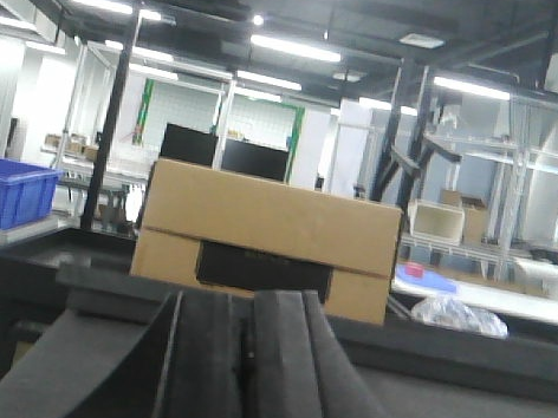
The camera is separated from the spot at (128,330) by 96 cm.
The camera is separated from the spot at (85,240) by 180 cm.
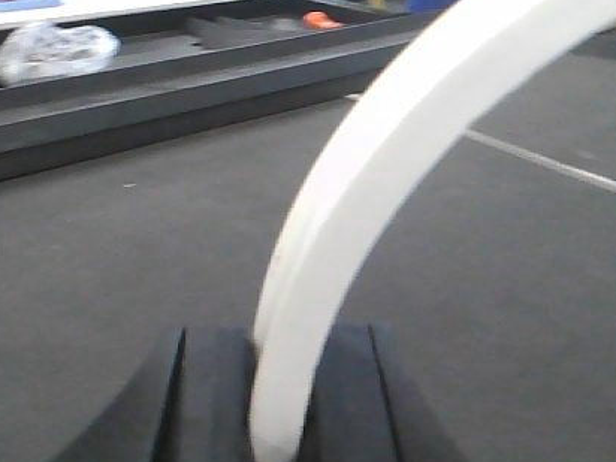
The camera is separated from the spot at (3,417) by 58 cm.
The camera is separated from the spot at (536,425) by 59 cm.
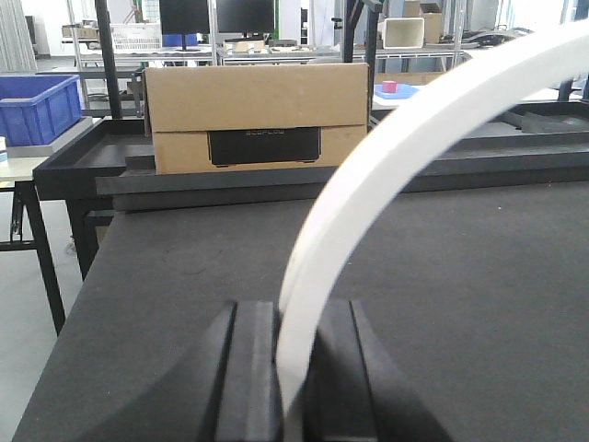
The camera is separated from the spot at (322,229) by 9 cm.
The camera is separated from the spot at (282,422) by 8 cm.
